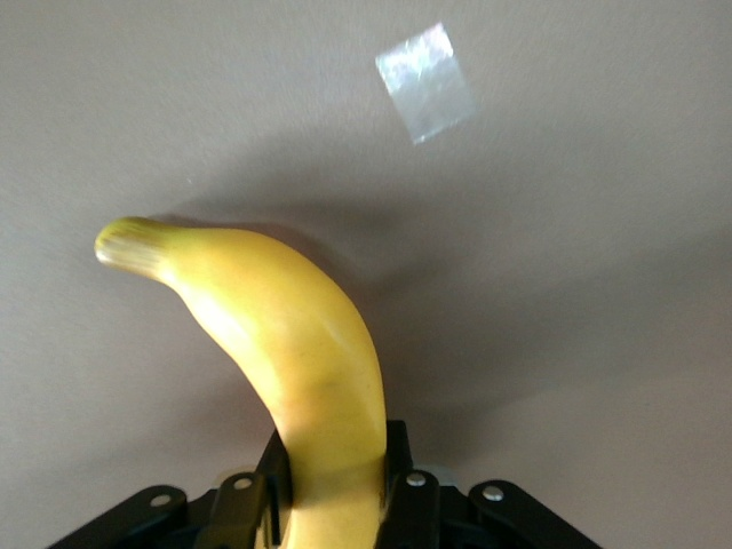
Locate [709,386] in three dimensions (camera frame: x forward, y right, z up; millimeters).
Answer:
(179, 138, -43)

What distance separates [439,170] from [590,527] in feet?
0.560

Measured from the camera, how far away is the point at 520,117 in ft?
0.484

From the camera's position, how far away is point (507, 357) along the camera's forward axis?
0.171 meters

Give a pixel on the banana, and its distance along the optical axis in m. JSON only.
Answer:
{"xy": [300, 344], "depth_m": 0.124}

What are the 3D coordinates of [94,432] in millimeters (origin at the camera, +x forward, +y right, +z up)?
(171, -107, -60)

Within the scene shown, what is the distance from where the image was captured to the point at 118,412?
16.9 cm

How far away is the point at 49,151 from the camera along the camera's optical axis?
143 millimetres

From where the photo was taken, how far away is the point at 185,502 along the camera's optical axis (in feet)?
0.365

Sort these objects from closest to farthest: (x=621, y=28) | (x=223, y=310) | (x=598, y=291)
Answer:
1. (x=223, y=310)
2. (x=621, y=28)
3. (x=598, y=291)

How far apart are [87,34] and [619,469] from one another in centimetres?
25.4

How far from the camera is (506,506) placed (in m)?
0.104

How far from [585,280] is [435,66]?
9.3cm

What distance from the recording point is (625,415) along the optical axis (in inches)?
7.11

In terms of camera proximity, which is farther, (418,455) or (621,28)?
(418,455)

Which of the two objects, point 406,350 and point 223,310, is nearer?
point 223,310

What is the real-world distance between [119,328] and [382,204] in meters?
0.105

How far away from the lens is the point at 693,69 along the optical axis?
14.6 centimetres
